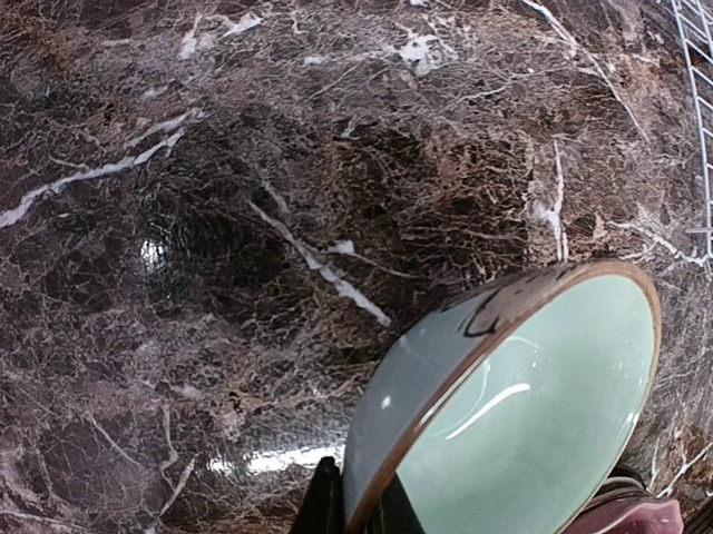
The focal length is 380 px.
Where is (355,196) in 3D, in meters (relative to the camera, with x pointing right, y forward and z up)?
(0.004, 0.173, 0.033)

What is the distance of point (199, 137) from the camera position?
15.8 cm

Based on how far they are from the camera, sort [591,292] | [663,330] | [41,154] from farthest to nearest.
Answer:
[663,330] > [41,154] > [591,292]

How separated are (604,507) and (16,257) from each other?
0.340m

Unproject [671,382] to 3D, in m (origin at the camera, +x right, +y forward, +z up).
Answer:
(0.269, 0.228, -0.095)

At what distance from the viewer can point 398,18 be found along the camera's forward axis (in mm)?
173

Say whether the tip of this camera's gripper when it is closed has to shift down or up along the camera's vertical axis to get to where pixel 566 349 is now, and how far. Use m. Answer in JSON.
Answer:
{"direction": "up", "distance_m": 0.029}

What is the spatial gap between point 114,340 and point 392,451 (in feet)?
0.486

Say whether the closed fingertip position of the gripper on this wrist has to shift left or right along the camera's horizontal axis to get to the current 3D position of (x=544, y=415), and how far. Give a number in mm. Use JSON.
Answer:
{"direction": "right", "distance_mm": 65}

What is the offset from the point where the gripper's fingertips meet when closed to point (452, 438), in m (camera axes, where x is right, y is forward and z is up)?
(0.033, 0.025, -0.004)

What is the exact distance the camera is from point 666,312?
0.221 metres

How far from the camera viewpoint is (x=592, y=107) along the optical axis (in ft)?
0.655

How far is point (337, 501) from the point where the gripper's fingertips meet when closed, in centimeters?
2.1

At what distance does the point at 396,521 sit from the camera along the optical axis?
0.062 metres

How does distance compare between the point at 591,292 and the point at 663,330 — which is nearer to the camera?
the point at 591,292

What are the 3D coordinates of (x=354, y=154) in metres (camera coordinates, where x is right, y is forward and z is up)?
(0.004, 0.172, 0.053)

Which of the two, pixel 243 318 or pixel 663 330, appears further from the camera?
pixel 663 330

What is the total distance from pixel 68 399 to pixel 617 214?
13.32 inches

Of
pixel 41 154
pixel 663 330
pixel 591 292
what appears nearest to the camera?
pixel 591 292

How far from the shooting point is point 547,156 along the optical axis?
193mm

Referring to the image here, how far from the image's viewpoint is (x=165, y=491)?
0.525 feet

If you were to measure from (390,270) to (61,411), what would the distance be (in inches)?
7.23

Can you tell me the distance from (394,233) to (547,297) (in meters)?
0.114

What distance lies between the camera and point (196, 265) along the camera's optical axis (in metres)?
0.161

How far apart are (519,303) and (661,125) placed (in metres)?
0.287

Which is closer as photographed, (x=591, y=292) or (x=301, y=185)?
(x=591, y=292)

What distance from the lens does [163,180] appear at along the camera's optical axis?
0.156m
